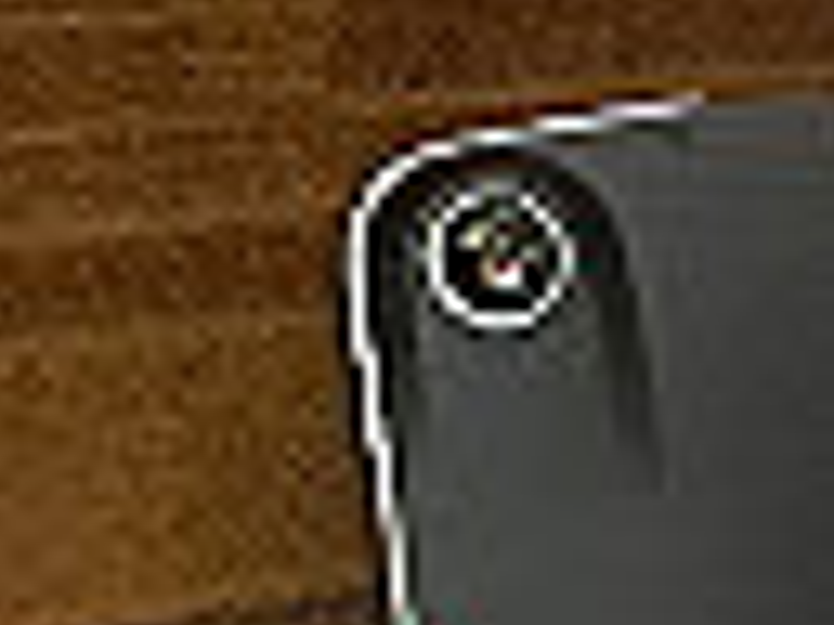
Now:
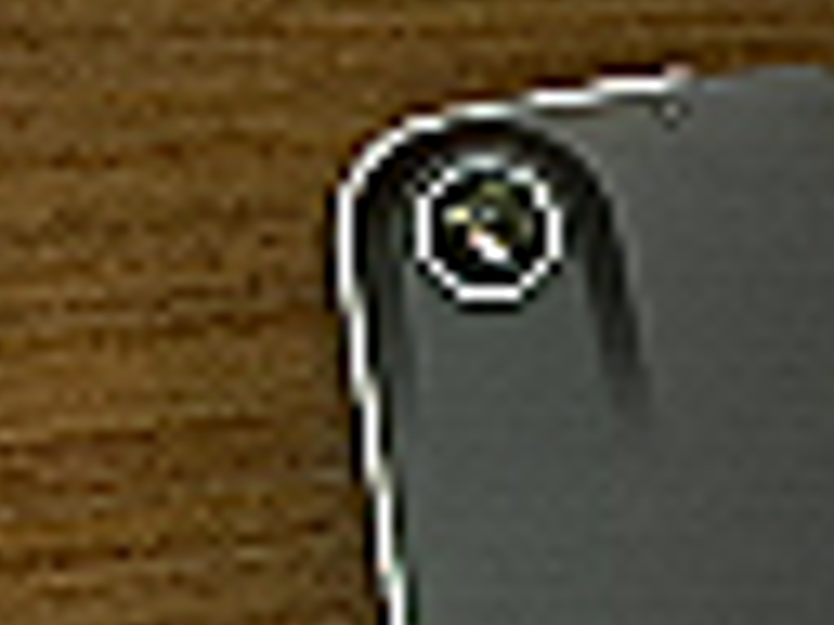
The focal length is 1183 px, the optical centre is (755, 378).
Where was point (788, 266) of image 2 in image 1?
[797, 286]
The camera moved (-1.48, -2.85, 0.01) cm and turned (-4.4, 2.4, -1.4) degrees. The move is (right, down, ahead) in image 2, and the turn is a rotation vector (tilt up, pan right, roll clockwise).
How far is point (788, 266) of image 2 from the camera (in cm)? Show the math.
Same point in image 1: (797, 286)
Lens distortion: small
Without the rotation = (797, 286) rotated by (4.4, -2.4, 1.4) degrees = (751, 194)
Parallax in y = 194 - 266 = -72 px
Pixels from centre = 194 - 378 = -184 px
Depth = (focal length * move down - pixels from centre * move ahead) / parallax = (1183 * (-2.85) - (-184) * 0.01) / (-72) = (-3371.55 - (-1.84)) / (-72) = -3369.71 / (-72) = 46.8 cm
